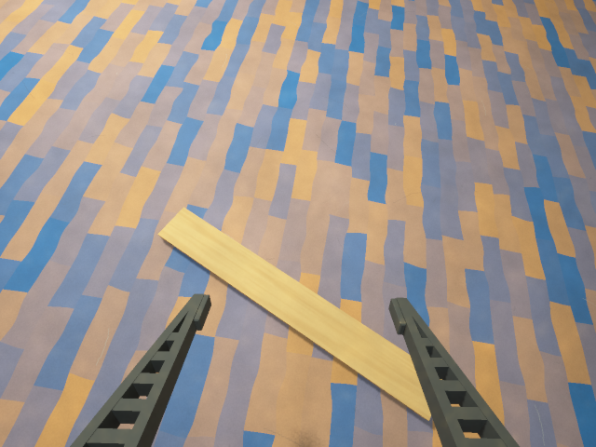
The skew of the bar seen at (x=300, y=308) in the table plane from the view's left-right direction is 32°.
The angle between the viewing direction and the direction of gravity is 25°.
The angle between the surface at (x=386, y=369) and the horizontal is 0°.
